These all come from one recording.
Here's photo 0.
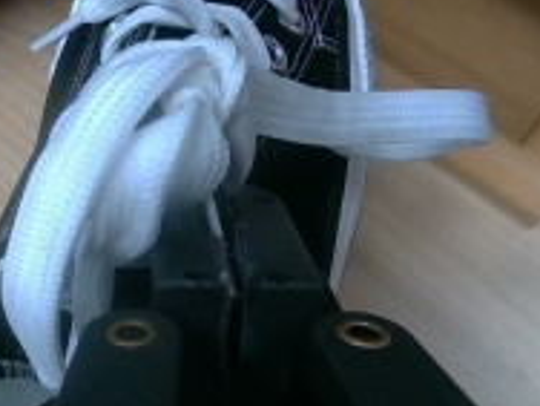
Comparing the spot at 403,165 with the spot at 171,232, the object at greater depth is the spot at 403,165.
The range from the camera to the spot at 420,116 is 125 millimeters.
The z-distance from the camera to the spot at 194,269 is 84 millimeters.
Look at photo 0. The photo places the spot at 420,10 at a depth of 280 millimeters.
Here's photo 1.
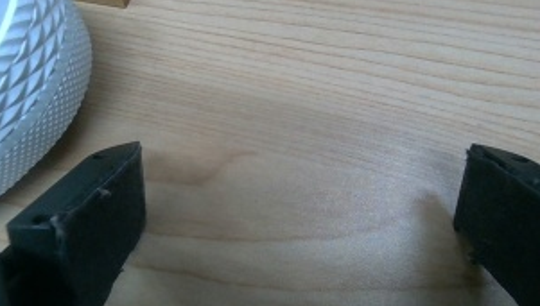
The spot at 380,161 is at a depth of 111 millimeters.
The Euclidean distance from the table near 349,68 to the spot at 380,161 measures 33 millimeters.
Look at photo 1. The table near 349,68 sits 126 millimeters from the camera.
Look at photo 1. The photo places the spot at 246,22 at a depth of 134 millimeters.
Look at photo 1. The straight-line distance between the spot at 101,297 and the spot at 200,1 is 106 millimeters.
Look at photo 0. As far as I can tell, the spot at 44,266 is 86 millimeters from the camera.
